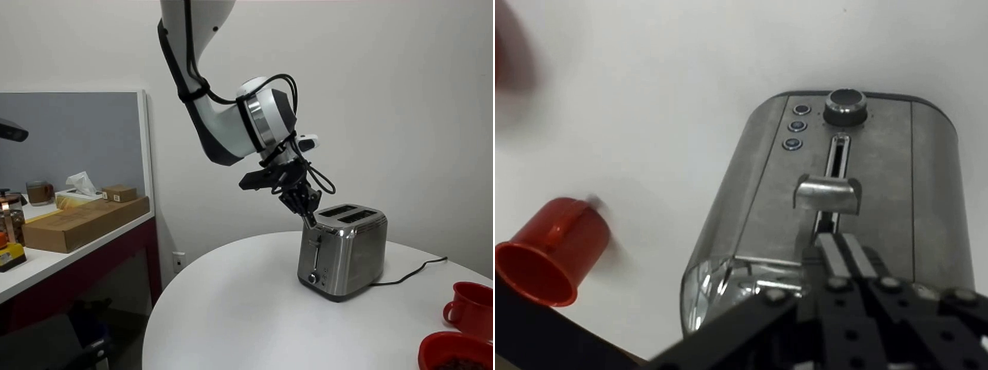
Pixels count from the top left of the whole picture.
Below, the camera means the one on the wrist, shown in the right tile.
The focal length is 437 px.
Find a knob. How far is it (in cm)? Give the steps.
Pixel: (845, 107)
Endpoints: (825, 107), (867, 107)
Apparent span = 867 - 825 = 42 px
Physical span ≈ 2.6 cm
Distance = focal length * physical span / apparent span = 437 * 2.6 / 42 = 27.1 cm
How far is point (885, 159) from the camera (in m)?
0.259
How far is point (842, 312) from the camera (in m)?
0.110
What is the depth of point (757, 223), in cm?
23.6
